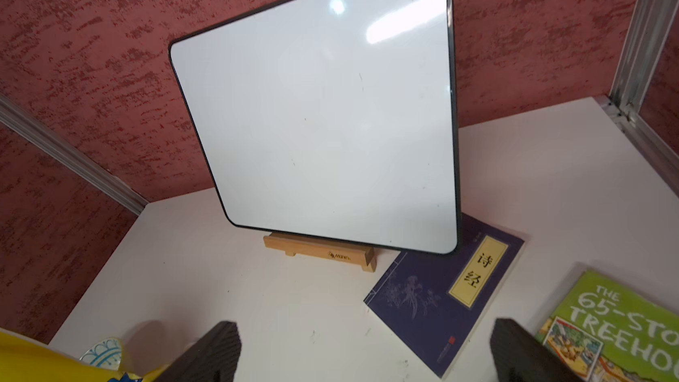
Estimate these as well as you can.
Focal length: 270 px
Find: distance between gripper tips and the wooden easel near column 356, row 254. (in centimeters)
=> 28 centimeters away.
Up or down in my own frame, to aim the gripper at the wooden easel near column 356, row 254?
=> Shift down.
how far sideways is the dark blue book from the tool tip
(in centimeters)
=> Just about 9 centimeters right.
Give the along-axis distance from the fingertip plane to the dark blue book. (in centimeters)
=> Looks like 19 centimeters.
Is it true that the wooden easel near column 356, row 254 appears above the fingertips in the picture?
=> Yes.
